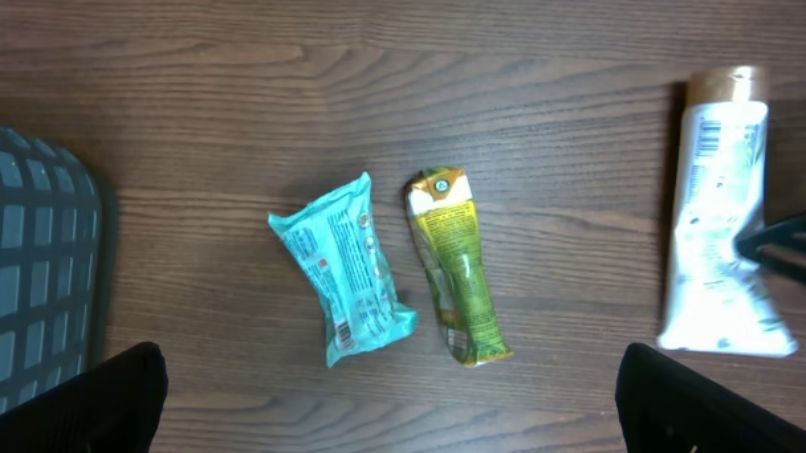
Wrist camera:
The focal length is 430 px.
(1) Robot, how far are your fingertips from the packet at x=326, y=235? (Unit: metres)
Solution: 0.23
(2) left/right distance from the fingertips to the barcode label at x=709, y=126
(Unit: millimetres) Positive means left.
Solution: -238
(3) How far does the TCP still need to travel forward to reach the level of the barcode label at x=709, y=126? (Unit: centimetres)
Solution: 24
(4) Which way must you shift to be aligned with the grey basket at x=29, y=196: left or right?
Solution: left
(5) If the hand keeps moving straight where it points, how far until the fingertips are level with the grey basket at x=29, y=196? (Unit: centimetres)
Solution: 15
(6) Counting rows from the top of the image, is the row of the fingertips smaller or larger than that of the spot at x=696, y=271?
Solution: larger
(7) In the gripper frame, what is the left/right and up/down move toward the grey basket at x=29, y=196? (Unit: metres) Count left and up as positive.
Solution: (0.20, -0.02)
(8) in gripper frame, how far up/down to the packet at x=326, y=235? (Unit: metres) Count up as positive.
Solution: -0.08
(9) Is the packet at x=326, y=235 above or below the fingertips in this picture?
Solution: above
